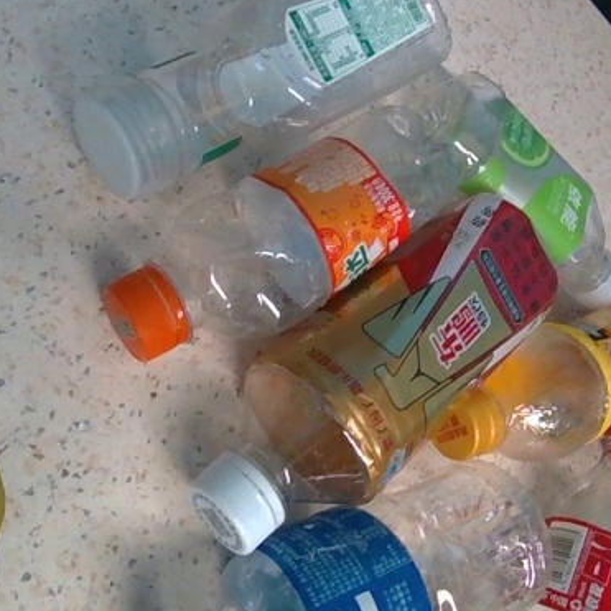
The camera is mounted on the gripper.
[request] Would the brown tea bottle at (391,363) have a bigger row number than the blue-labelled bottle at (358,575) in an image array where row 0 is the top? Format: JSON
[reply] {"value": "no"}
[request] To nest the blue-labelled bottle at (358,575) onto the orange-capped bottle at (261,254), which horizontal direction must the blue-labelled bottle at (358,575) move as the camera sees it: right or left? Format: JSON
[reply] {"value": "left"}
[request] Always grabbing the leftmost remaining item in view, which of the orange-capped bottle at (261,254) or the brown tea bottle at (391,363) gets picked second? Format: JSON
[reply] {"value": "the brown tea bottle"}
